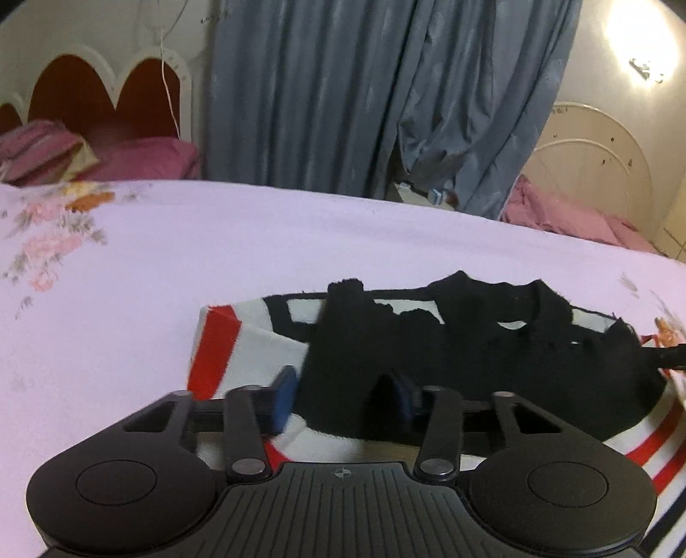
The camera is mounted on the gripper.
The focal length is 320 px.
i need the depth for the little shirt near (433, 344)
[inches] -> ~7.7 inches
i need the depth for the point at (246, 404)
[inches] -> ~3.5 inches
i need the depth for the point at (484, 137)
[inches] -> ~45.1 inches
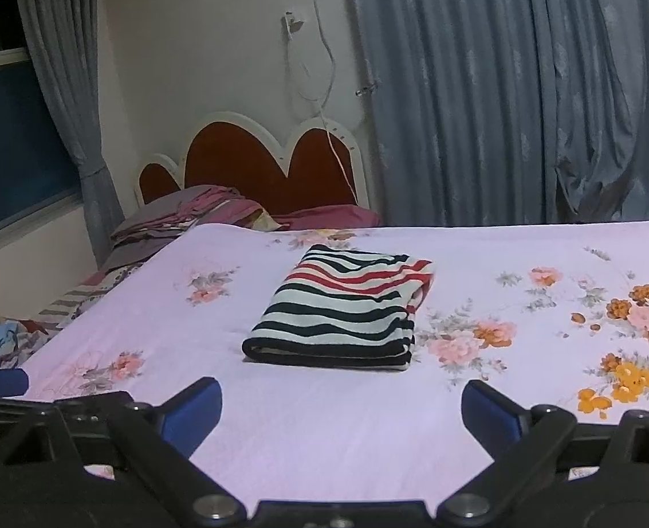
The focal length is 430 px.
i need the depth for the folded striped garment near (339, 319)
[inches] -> ~22.9 inches
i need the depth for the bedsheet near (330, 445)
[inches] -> ~15.7 inches
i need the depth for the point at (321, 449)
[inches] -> ~15.6 inches
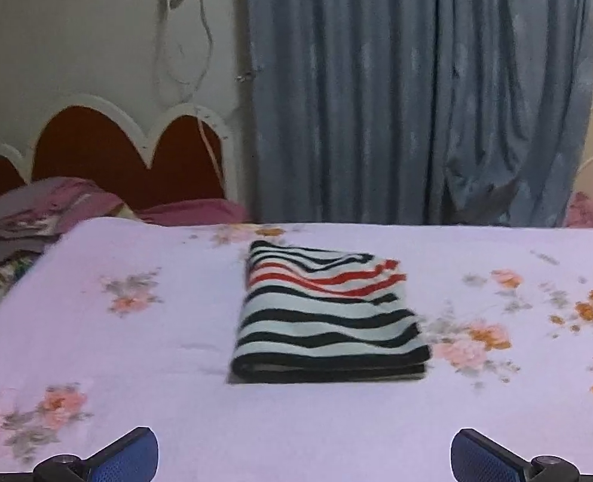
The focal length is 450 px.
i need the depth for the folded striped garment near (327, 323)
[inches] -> ~21.2 inches
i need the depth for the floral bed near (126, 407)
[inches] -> ~16.4 inches
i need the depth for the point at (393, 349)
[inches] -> ~19.0 inches
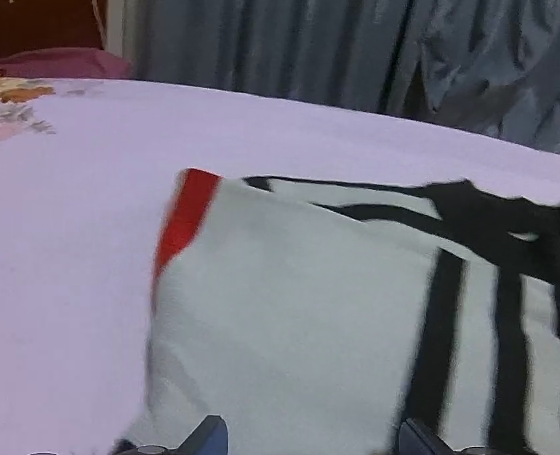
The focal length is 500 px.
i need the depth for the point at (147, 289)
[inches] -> ~9.1 inches
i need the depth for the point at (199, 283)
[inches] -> ~8.9 inches
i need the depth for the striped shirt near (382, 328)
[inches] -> ~8.4 inches
